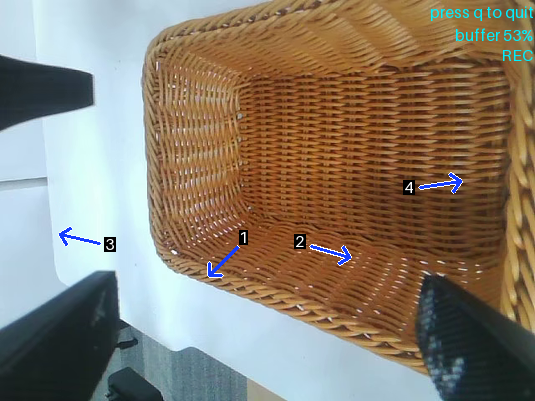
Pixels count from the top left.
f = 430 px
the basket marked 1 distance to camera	0.317 m
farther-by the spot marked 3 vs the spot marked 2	0.352 m
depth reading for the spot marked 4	0.262 m
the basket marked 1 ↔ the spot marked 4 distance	0.182 m
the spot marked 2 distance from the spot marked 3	0.510 m
